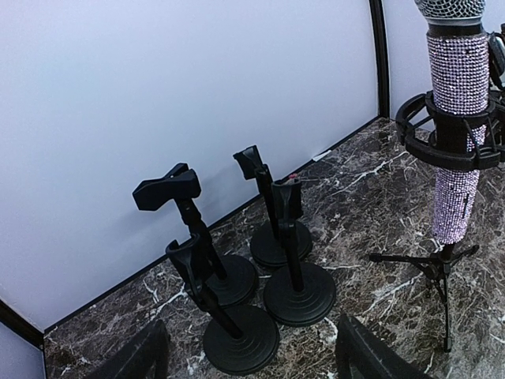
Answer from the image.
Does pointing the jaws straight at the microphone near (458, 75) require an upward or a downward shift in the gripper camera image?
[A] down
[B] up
B
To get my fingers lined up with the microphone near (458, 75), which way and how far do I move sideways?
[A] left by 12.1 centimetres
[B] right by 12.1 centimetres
B
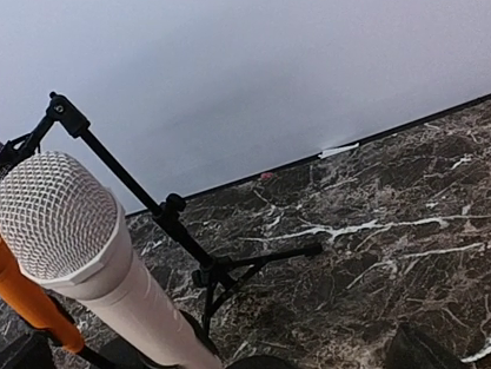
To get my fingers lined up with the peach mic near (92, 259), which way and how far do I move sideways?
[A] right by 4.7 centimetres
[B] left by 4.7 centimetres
B
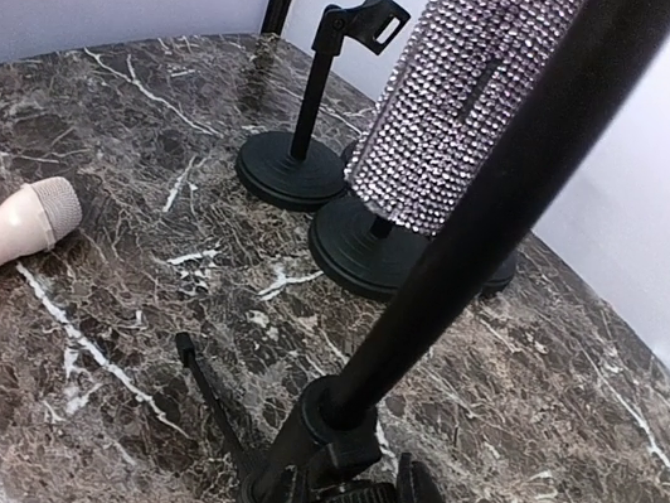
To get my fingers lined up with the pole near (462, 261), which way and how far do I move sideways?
right by 1.4 centimetres
